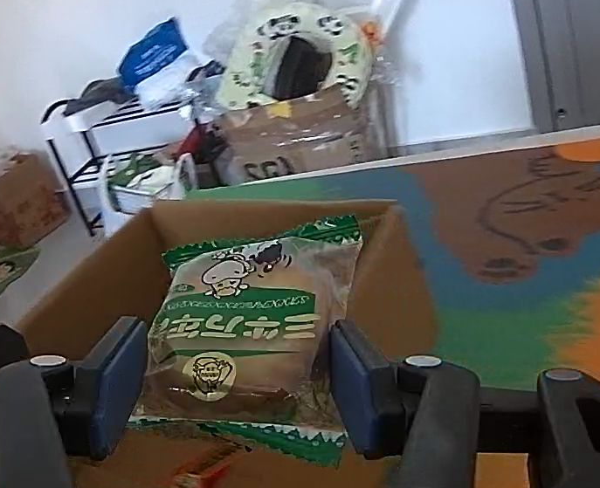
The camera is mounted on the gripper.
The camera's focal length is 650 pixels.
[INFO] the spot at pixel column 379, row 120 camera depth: 1.87 metres
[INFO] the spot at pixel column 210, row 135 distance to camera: 2.00 metres
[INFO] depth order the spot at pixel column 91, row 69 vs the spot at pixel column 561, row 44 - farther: The spot at pixel column 91, row 69
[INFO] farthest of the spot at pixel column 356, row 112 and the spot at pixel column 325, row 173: The spot at pixel column 356, row 112
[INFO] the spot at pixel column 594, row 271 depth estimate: 0.36 metres
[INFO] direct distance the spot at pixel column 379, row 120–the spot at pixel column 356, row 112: 0.20 metres
